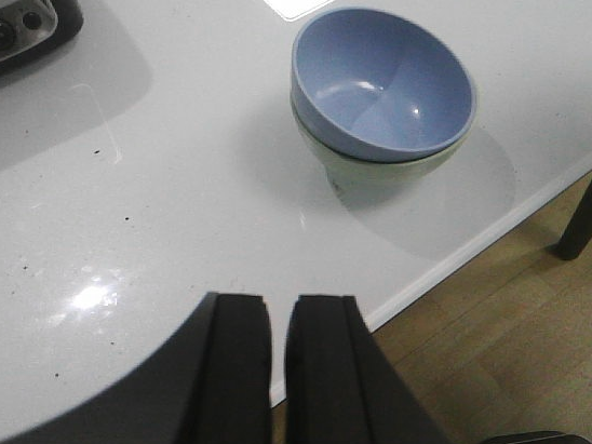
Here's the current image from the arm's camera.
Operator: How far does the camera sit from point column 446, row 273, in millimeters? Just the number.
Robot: 373
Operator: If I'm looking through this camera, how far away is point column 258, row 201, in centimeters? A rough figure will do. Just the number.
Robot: 41
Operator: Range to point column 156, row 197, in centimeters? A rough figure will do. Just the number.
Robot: 41
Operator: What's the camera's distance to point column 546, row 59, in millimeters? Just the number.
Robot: 475
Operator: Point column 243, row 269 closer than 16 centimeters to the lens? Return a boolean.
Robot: False
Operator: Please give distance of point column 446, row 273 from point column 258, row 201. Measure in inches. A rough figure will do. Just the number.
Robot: 6
